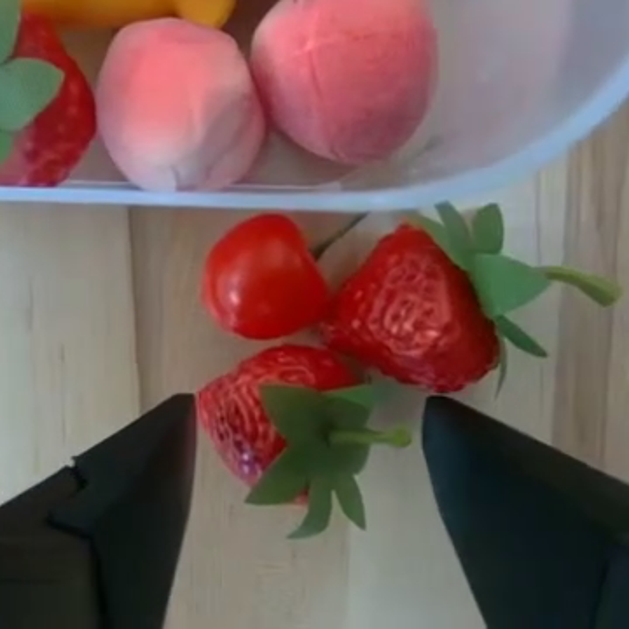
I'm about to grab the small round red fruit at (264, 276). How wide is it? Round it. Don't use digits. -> two centimetres
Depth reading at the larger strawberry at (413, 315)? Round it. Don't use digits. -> ten centimetres
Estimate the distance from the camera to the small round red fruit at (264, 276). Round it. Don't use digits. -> ten centimetres
